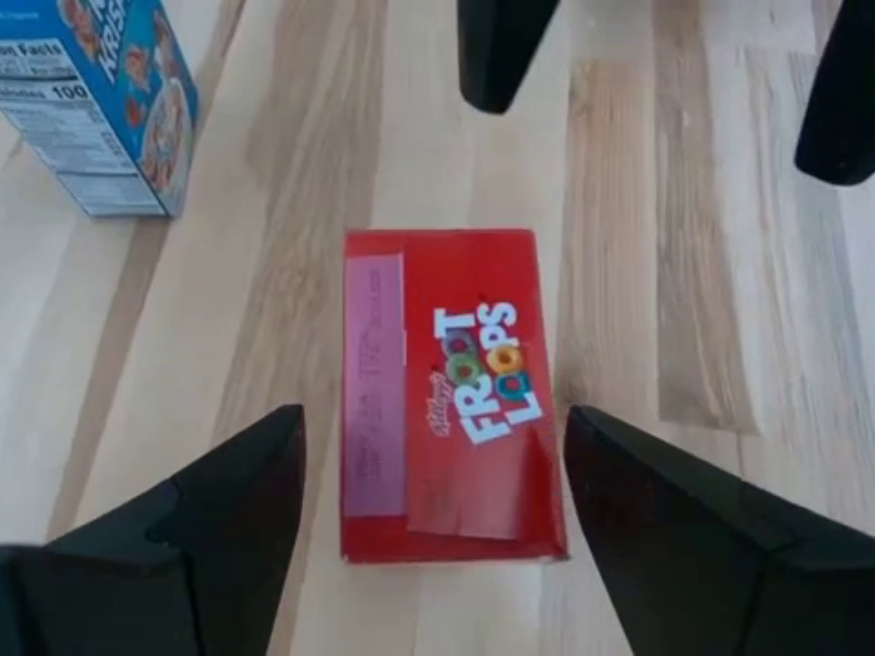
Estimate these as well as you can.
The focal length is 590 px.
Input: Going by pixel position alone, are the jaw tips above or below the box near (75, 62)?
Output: Below
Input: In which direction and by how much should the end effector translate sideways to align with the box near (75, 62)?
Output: Left by 111 mm
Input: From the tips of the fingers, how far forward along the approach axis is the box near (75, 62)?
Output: 110 mm
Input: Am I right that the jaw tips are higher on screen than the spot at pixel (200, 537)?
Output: Yes
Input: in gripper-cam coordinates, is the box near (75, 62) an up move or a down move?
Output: Up
